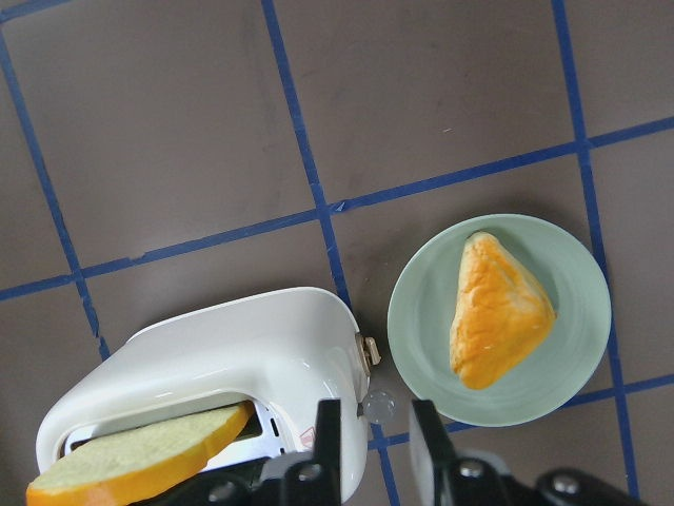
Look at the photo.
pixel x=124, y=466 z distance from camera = 25.2 cm
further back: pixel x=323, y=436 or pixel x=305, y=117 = Pixel x=305, y=117
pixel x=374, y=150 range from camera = 43.9 cm
